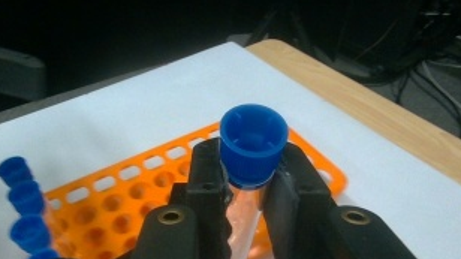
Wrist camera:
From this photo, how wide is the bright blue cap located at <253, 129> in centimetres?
1.3 cm
